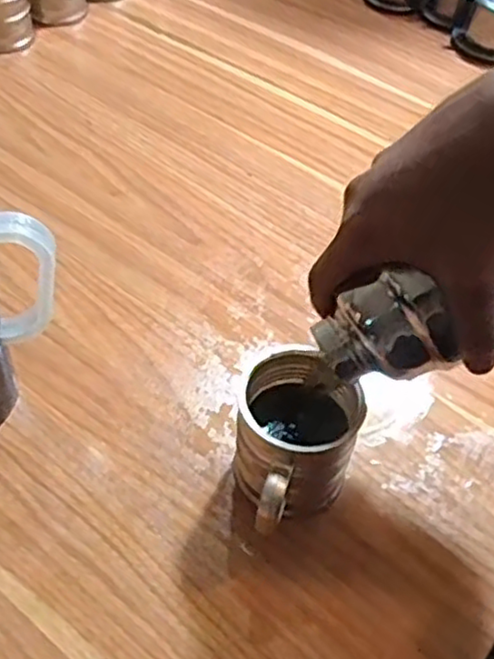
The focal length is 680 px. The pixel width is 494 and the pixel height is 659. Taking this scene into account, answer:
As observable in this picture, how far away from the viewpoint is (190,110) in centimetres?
72.1

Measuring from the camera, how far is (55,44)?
2.614 ft

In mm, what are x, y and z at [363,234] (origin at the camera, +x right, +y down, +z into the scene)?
(57, -46, 331)

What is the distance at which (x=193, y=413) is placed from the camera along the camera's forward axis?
48.6cm

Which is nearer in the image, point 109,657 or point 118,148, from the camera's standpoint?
point 109,657

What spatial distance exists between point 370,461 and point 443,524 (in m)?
0.061

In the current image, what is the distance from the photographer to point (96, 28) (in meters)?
0.826

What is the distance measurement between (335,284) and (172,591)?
207 millimetres

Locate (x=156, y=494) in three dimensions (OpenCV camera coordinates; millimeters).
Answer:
(-59, 108, 444)

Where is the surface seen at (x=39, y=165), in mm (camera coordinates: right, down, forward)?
(-198, -156, 651)

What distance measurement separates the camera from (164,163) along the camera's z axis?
66.6 centimetres

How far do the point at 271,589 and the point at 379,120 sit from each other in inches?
20.25

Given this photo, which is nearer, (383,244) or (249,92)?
(383,244)

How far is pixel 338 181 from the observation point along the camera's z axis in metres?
0.663

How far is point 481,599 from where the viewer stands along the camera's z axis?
0.409 meters

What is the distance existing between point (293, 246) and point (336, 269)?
248mm

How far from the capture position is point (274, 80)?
2.519 feet

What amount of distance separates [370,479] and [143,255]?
26.9cm

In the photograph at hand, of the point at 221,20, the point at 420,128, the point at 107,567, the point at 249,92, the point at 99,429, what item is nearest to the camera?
the point at 420,128

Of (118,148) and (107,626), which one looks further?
(118,148)

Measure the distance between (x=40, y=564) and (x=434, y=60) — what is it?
71.3 cm

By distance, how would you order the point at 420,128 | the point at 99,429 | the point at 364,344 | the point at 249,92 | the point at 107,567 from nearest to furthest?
the point at 420,128, the point at 364,344, the point at 107,567, the point at 99,429, the point at 249,92

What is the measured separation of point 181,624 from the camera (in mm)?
393
